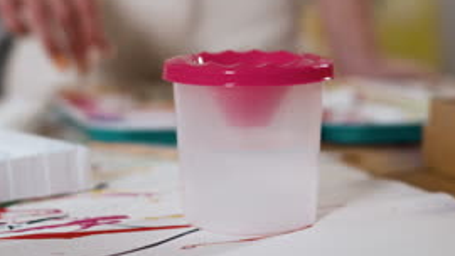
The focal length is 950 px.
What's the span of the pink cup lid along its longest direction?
~8.1 centimetres
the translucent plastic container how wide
~8.8 centimetres
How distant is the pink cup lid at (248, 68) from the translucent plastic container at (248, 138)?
~3.5 centimetres
